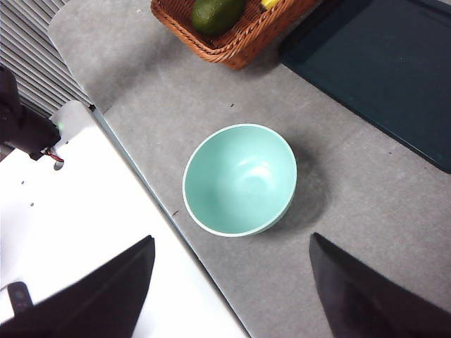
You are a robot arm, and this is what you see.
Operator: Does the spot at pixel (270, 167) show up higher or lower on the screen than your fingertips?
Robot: higher
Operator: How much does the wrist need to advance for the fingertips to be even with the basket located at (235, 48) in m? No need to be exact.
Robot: 0.29
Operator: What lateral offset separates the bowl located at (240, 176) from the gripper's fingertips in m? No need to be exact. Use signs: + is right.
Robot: 0.01
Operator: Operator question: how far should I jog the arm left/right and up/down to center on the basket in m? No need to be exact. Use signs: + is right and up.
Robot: 0.01, 0.07
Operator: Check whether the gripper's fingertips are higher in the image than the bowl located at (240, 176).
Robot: no
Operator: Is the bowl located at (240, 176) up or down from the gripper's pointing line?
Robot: down
